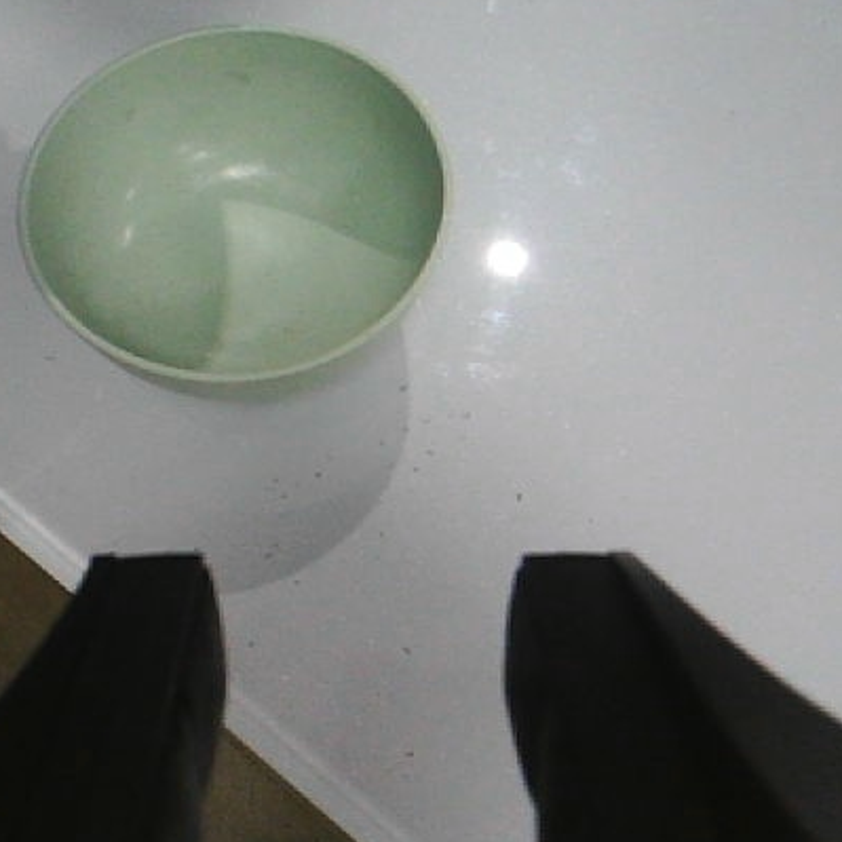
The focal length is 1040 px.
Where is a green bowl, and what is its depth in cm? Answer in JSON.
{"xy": [231, 209], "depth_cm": 37.7}
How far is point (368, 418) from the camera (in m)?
0.352
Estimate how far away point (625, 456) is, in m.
0.347
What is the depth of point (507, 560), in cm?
33.1
